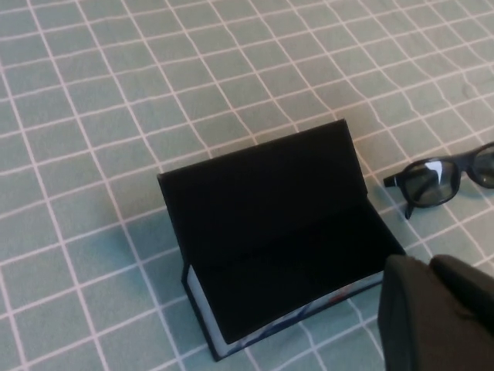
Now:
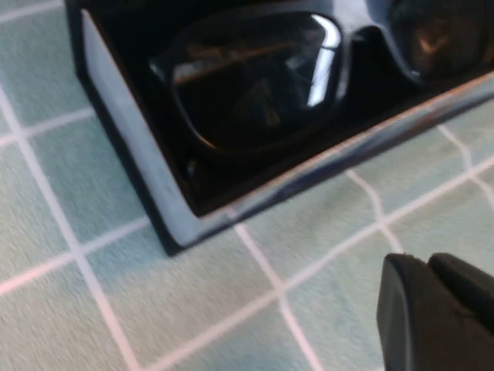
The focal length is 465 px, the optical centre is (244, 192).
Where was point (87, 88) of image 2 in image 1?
[184, 286]
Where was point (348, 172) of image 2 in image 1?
[299, 323]
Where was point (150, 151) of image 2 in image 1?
[209, 317]
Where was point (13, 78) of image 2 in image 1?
[156, 283]
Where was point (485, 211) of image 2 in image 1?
[367, 343]
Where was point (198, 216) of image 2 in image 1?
[228, 344]
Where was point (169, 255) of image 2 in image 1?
[216, 361]
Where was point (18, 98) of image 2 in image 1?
[157, 292]
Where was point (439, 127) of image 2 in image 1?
[347, 300]
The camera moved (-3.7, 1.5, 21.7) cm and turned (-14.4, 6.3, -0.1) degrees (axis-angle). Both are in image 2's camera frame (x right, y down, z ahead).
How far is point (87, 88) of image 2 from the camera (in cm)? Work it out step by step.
Same point in image 1: (184, 286)
Lens distortion: small
With the camera's turn undone = (184, 286) rotated by (14.4, -6.3, 0.1) degrees = (132, 168)
Disparity in y = 168 - 88 = 80 px
Pixels from centre = 168 - 192 = -24 px
Depth = (focal length · move down - pixels from centre · move ahead) / disparity = (465 · 1.5 - (-24) · 21.7) / 80 = (697.5 - (-520.8)) / 80 = 1218.3 / 80 = 15.2 cm
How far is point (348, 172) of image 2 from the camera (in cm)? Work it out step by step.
Same point in image 1: (299, 323)
Lens distortion: small
With the camera's turn undone = (299, 323) rotated by (14.4, -6.3, 0.1) degrees = (246, 202)
Disparity in x = 246 - 348 = -102 px
Pixels from centre = 246 - 244 = 2 px
Depth = (focal length · move right - pixels from centre · move ahead) / disparity = (465 · (-3.7) - 2 · 21.7) / (-102) = (-1720.5 - 43.4) / (-102) = -1763.9 / (-102) = 17.3 cm
